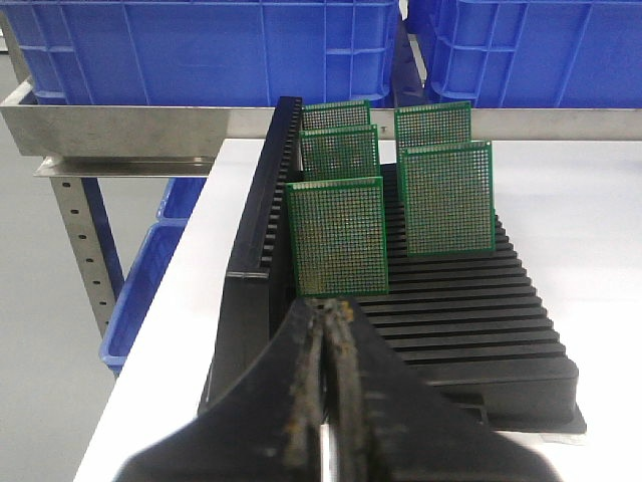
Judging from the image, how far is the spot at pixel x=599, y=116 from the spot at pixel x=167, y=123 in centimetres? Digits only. 49.5
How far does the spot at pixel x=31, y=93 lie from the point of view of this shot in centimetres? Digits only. 59.0
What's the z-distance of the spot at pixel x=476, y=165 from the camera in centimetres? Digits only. 32.6
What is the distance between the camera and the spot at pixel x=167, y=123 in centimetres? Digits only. 56.9
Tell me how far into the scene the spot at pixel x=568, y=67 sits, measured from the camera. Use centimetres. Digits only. 53.5
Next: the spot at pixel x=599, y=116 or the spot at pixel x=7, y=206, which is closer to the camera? spot at pixel x=599, y=116
